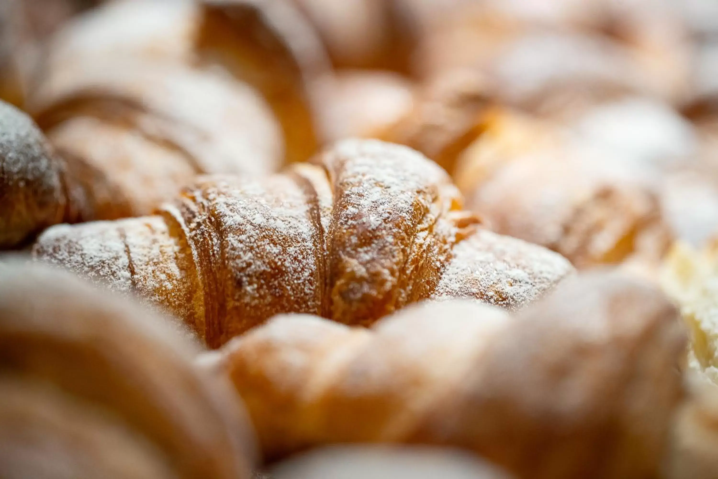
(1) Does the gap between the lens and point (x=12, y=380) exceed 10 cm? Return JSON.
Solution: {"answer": true}
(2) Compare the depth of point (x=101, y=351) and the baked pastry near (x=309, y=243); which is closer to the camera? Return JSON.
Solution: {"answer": "point (x=101, y=351)"}
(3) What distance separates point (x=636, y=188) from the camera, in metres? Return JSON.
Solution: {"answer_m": 0.315}
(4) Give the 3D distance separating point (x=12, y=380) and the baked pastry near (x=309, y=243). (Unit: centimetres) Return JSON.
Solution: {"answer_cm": 8.6}
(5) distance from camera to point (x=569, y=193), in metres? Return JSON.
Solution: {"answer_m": 0.304}
